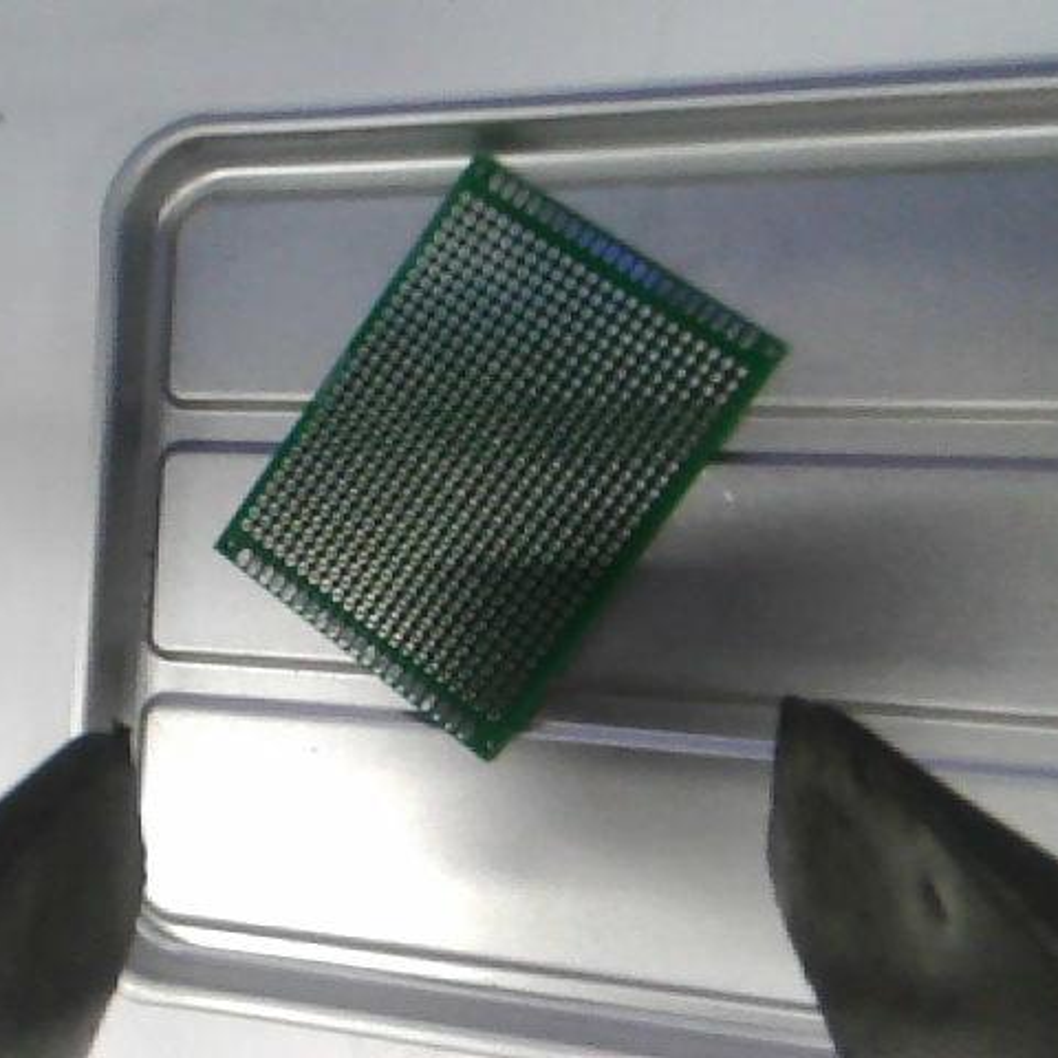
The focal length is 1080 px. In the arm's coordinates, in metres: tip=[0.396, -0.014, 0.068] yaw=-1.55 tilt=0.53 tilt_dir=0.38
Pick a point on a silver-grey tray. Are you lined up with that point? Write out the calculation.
Silver-grey tray: pixel (909, 549)
Spot straight below the gripper: (533, 750)
Offset right in the image ≈ 0.057 m
Offset up in the image ≈ 0.030 m
Image right, in the arm's axes = (cos(yaw), sin(yaw)) = (cos(-1.55), sin(-1.55)) = (0.021, -1.000)
Image up, in the arm's axes = (-sin(yaw), cos(yaw)) = (1.000, 0.021)
Move = offset right × image right + offset up × image up = 0.057 × (0.021, -1.000) + 0.030 × (1.000, 0.021) = (0.031, -0.056) m
New position = tip + move = (0.396, -0.014) + (0.031, -0.056) = (0.427, -0.070) m
Distance to move = √(0.031² + (-0.056)²) = 0.064 m
Lined up (within 0.02 m)? 0.064 ≥ 0.02, so no
